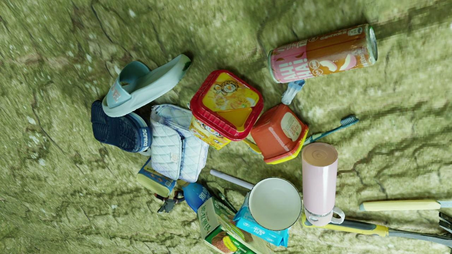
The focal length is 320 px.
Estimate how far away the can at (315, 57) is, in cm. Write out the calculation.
Endpoints: (268, 68), (376, 42)
Real size ≈ 16.3 cm
Apparent size = √((376 - 268)² + (68 - 42)²) = 111 px
Depth = focal length × real size / apparent size = 320 × 16.3 / 111 = 47.0 cm
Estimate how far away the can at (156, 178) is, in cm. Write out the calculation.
Endpoints: (140, 169), (171, 192)
Real size ≈ 10.2 cm
Apparent size = √((171 - 140)² + (192 - 169)²) = 39 px
Depth = focal length × real size / apparent size = 320 × 10.2 / 39 = 83.7 cm
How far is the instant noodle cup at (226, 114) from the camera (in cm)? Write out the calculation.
Endpoints: (244, 81), (204, 141)
Real size ≈ 13.6 cm
Apparent size = √((244 - 204)² + (141 - 81)²) = 72 px
Depth = focal length × real size / apparent size = 320 × 13.6 / 72 = 60.4 cm
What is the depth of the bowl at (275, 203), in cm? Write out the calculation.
Endpoints: (248, 203), (301, 203)
Real size ≈ 12.0 cm
Apparent size = 301 - 248 = 53 px
Depth = focal length × real size / apparent size = 320 × 12.0 / 53 = 72.5 cm
